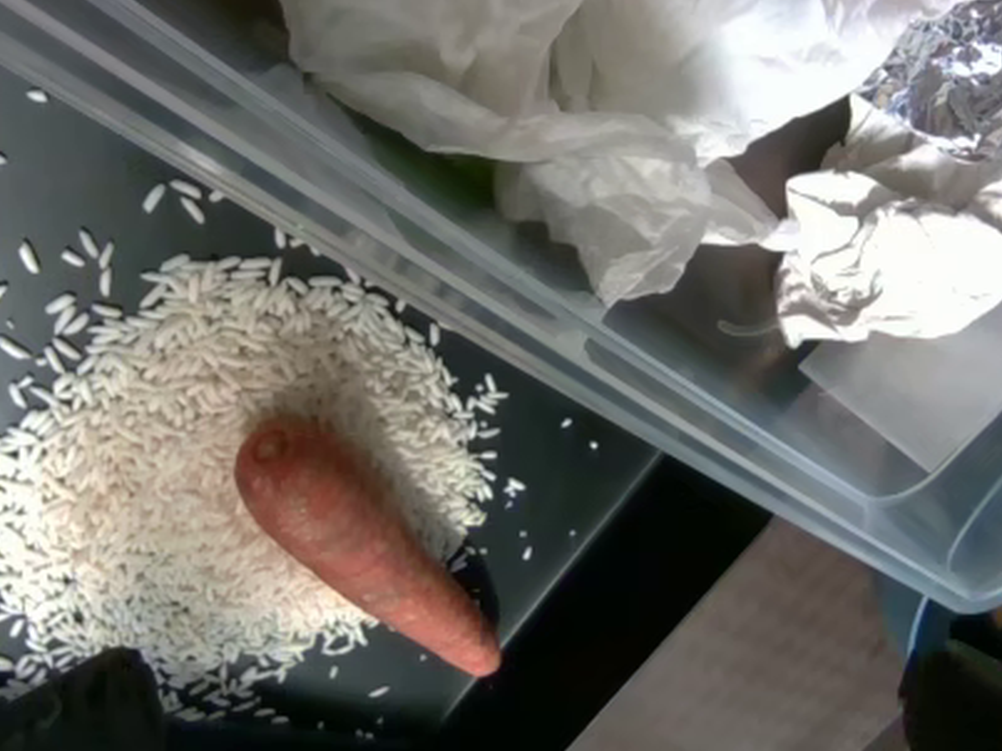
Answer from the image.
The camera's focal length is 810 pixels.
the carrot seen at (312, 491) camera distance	0.18 meters.
